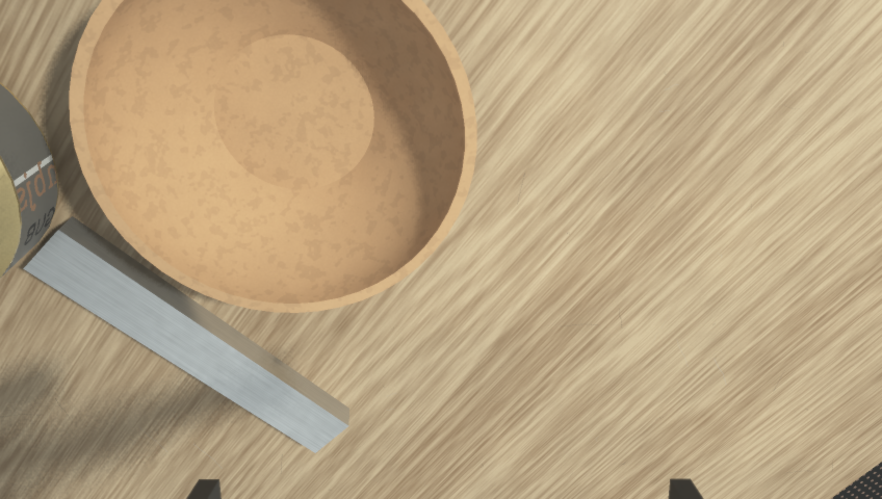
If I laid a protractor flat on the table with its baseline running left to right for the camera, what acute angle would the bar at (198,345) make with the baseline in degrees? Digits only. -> 47
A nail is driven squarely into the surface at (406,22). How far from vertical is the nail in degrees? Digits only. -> 61
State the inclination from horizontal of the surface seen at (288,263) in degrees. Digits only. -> 53
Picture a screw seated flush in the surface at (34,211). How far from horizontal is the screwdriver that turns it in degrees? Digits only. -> 0
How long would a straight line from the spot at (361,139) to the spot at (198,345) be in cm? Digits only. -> 10.6
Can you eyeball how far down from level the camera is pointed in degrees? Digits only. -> 62
